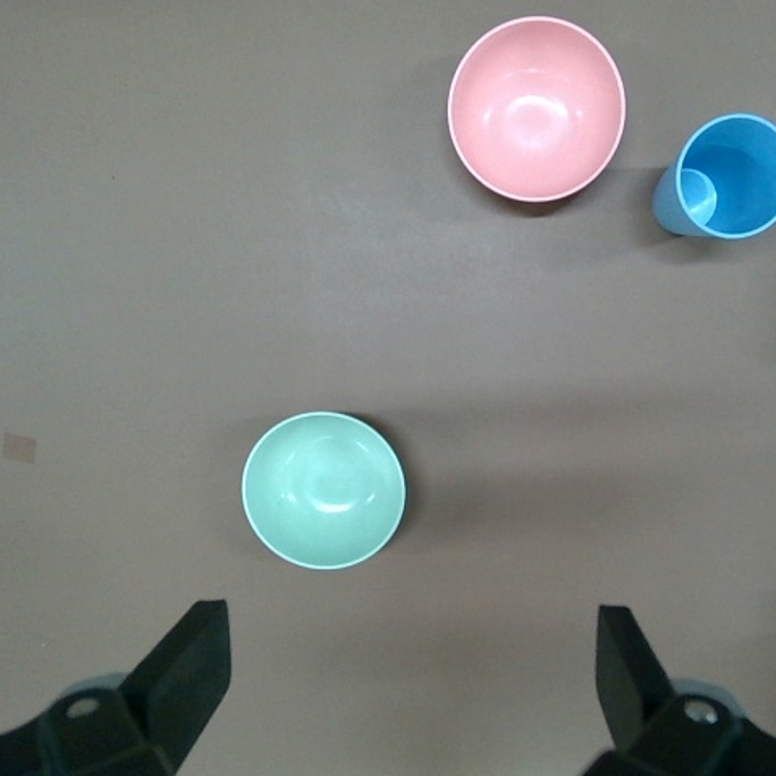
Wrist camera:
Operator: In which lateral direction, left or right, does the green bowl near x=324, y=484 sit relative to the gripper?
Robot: Left
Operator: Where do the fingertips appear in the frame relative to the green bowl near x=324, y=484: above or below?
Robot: Below
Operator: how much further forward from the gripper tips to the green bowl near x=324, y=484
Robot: 15.6 in
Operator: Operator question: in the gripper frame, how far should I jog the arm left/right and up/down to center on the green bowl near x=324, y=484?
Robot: 4.3 in to the left, then 2.8 in down
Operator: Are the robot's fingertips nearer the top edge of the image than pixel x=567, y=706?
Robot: Yes
